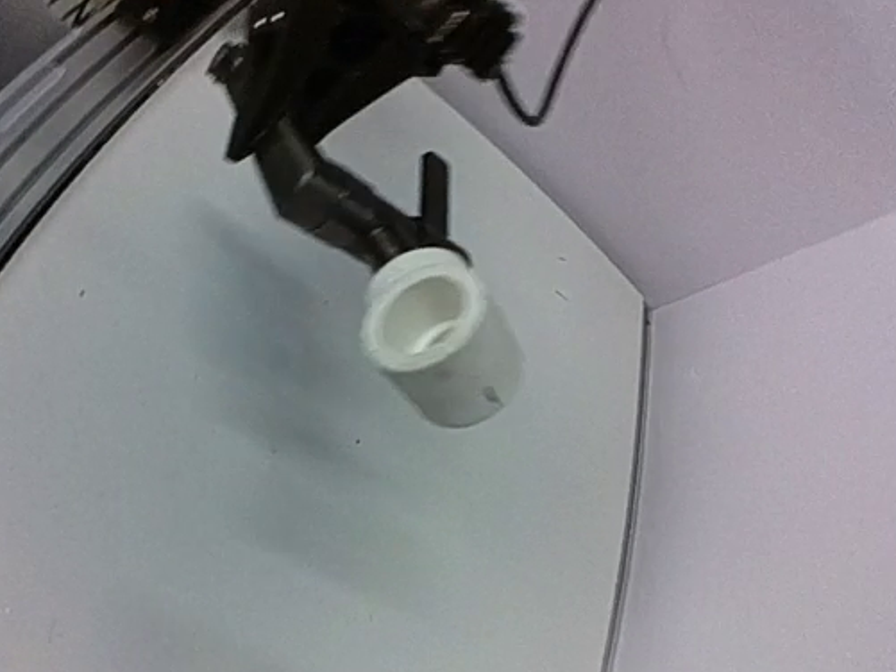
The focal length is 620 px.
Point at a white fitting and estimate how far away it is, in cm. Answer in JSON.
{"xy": [437, 335], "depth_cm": 16.4}
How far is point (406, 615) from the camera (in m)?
0.499
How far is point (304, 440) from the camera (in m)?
0.483
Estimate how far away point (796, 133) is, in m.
0.590
